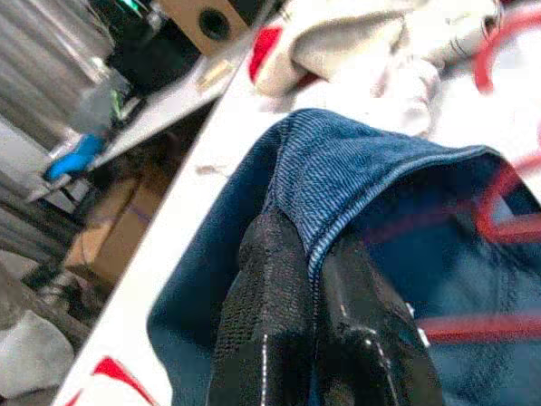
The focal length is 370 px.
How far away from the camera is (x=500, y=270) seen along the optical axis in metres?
0.17

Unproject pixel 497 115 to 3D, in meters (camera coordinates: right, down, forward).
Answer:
(0.223, -0.086, 0.356)

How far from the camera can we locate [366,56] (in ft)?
1.62

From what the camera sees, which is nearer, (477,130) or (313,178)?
(313,178)

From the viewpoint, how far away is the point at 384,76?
418 mm

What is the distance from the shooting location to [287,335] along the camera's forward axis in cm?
5.8

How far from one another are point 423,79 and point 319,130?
1.176 feet

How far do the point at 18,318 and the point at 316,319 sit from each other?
1248 millimetres

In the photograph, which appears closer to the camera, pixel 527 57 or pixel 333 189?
pixel 333 189

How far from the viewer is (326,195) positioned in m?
0.08

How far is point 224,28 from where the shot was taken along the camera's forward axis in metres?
1.09

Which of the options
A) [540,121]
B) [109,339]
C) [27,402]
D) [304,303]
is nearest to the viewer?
[304,303]

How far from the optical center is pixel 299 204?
82 millimetres

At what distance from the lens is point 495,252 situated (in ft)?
0.55

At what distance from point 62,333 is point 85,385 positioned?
0.62 metres

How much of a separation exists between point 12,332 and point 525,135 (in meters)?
1.24

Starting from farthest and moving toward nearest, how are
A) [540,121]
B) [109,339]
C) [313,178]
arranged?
[109,339] > [540,121] > [313,178]

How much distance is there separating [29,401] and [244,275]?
1300 mm

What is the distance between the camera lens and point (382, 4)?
47.9 cm

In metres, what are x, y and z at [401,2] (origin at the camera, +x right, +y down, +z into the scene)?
(0.171, -0.261, 0.471)

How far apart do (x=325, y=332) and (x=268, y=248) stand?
1.9 cm

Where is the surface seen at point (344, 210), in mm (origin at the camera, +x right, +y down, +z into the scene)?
(15, 2, 76)

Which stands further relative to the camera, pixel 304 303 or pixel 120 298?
pixel 120 298
